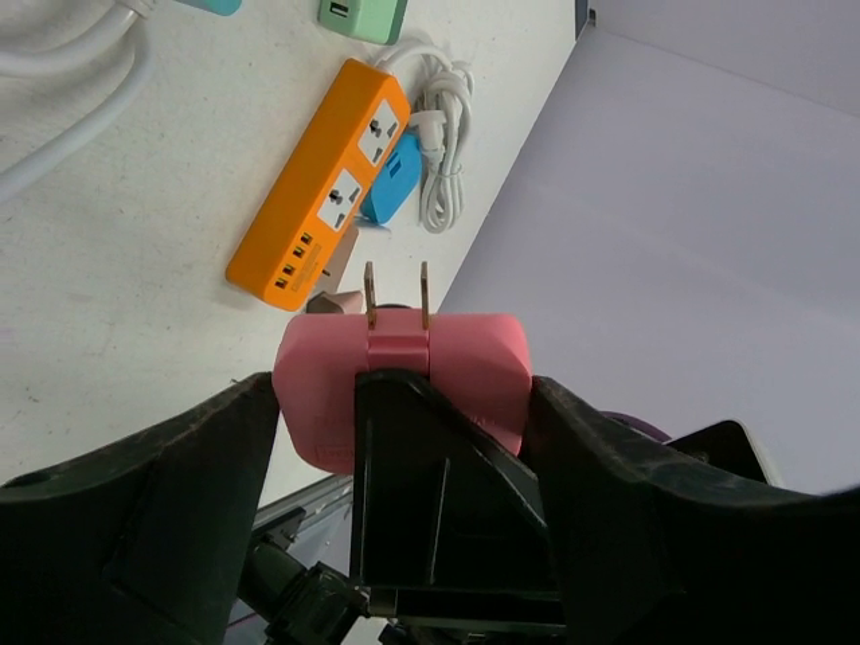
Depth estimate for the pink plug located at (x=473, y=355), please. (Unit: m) 0.128 meters
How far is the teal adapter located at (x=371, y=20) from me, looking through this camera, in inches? 11.1 inches
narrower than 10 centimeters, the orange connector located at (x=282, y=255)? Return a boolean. true
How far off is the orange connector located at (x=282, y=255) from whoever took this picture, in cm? 31.2 centimeters
